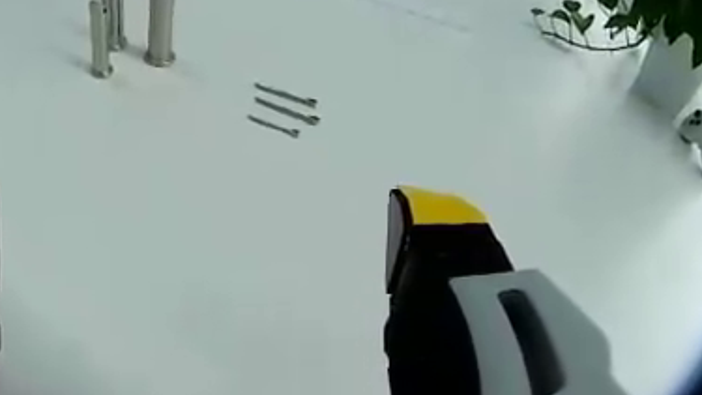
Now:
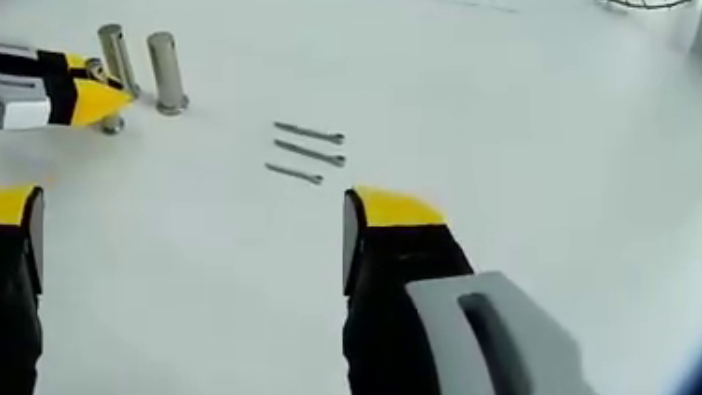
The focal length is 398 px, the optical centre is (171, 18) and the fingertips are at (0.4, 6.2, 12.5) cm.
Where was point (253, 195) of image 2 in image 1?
[235, 140]
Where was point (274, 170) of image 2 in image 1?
[254, 121]
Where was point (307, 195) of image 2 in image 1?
[285, 145]
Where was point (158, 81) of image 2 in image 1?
[150, 33]
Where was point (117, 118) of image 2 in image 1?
[106, 64]
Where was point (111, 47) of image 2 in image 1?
out of view
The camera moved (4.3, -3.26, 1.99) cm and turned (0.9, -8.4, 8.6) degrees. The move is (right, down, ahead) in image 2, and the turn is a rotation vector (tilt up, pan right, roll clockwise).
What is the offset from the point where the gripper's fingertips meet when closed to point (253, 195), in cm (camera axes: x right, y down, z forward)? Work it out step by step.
Match in image 1: (235, 140)
Lens distortion: large, but it mostly cancels out here
With the camera's turn undone = (235, 140) rotated by (-0.9, 8.4, -8.6) degrees = (316, 136)
Parallax in x = 316 - 253 = 63 px
Pixels from centre = 316 - 171 = 145 px
Depth = (focal length * move right - pixels from centre * move ahead) / parallax = (398 * 4.3 - 145 * 1.99) / 63 = (1711.4 - 288.55) / 63 = 1422.85 / 63 = 22.6 cm
Right of the camera: about 5.1 cm
Down from the camera: about 11.0 cm
From the fingertips = (right, down, depth) - fingertips = (5.1, 11.0, 22.6) - (0.4, 6.2, 12.5) = (4.7, 4.8, 10.1) cm
Would closing now pinch that exact spot? no
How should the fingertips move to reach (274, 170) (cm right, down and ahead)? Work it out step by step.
Match in image 1: (254, 121)
Lens distortion: large, but it mostly cancels out here
With the camera's turn undone = (254, 121) rotated by (-0.9, 8.4, -8.6) degrees = (334, 114)
Parallax in x = 334 - 274 = 60 px
Pixels from centre = 334 - 171 = 163 px
Depth = (focal length * move right - pixels from centre * move ahead) / parallax = (398 * 4.3 - 163 * 1.99) / 60 = (1711.4 - 324.37) / 60 = 1387.03 / 60 = 23.1 cm
Right of the camera: about 6.5 cm
Down from the camera: about 9.6 cm
From the fingertips = (right, down, depth) - fingertips = (6.5, 9.6, 23.1) - (0.4, 6.2, 12.5) = (6.1, 3.4, 10.6) cm
Would closing now pinch that exact spot? no
